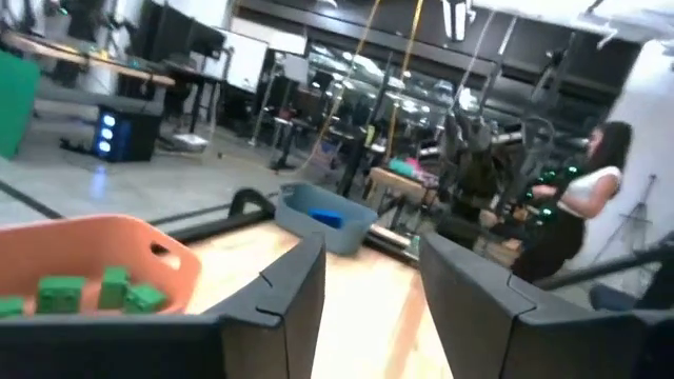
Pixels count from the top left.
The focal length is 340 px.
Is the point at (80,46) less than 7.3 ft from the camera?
no

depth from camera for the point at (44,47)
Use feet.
8.6

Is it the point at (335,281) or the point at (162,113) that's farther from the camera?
point at (162,113)

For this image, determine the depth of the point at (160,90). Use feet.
12.3

